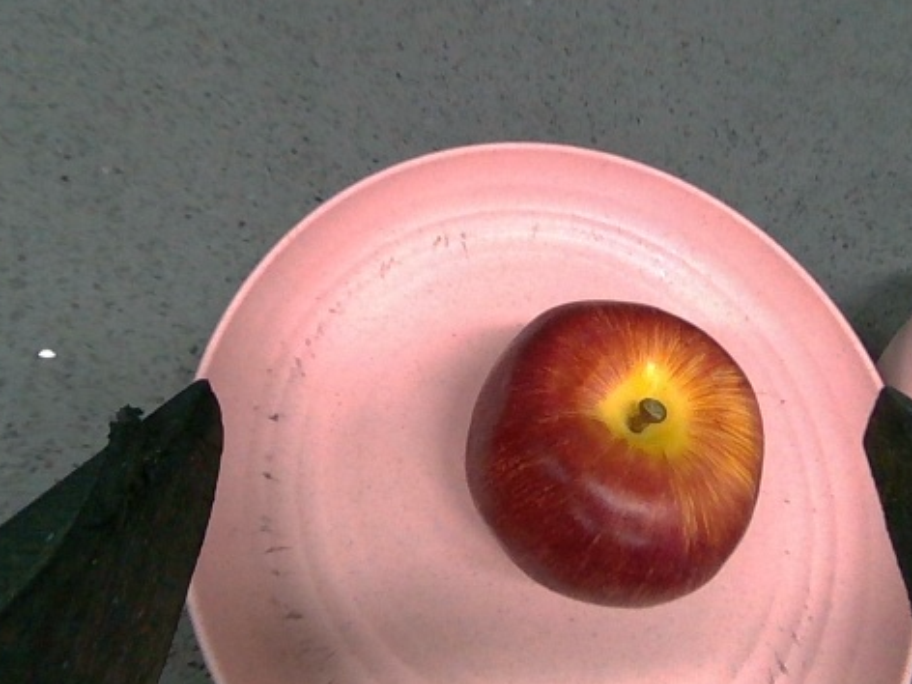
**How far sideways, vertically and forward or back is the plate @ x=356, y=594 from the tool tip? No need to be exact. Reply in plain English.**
Roughly 42 millimetres to the left, 126 millimetres down and 68 millimetres forward.

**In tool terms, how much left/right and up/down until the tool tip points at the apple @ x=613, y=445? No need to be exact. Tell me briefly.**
Just 25 millimetres to the right and 60 millimetres down.

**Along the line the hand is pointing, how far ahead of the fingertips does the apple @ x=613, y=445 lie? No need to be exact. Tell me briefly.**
Around 59 millimetres to go.

